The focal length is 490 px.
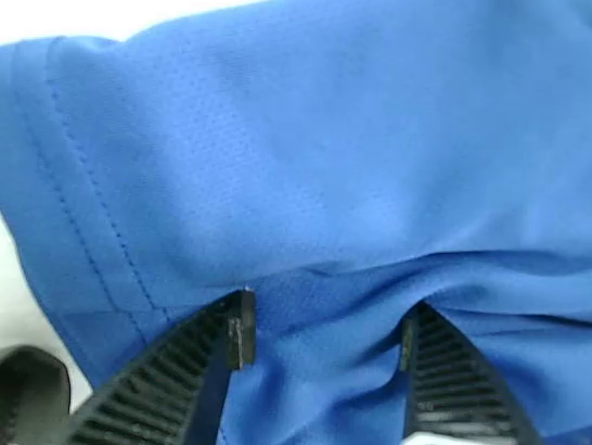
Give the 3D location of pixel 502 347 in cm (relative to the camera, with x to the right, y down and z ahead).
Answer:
(4.8, 2.9, 11.5)

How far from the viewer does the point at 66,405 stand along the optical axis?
124 millimetres

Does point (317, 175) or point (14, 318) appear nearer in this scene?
point (317, 175)

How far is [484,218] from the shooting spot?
0.099 m

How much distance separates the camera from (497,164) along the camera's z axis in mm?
97

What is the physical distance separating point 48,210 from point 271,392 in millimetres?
63

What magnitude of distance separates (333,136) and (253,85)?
18mm

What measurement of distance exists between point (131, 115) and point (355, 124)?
0.041 meters

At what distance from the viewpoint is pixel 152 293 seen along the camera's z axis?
99 millimetres

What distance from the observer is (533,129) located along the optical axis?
0.320ft

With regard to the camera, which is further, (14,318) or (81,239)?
(14,318)

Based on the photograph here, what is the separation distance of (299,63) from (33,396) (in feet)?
0.343

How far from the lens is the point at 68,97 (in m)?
0.086

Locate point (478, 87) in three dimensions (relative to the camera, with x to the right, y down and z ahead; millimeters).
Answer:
(34, -25, 95)

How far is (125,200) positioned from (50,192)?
0.047 feet

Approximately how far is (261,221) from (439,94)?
41 mm

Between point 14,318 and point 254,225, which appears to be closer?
point 254,225

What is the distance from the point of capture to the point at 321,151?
0.310 feet

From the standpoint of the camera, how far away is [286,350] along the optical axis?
112mm

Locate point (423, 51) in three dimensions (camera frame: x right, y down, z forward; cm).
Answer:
(2.3, -3.1, 9.1)

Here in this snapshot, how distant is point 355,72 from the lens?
3.57 inches
